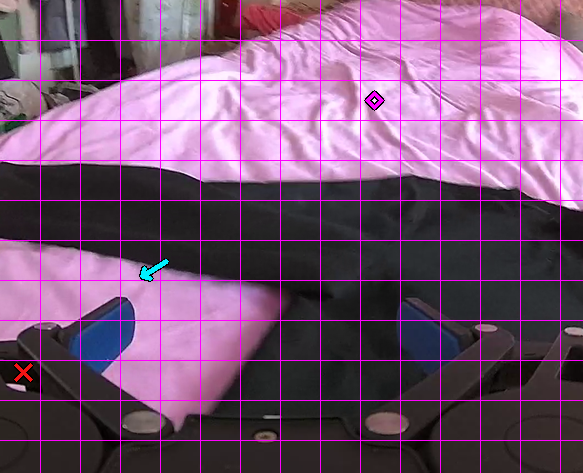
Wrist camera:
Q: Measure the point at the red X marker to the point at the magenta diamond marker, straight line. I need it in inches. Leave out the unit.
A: 30.1
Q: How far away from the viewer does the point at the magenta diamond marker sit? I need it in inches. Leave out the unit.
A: 29.5
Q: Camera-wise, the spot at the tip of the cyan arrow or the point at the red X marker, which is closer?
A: point at the red X marker
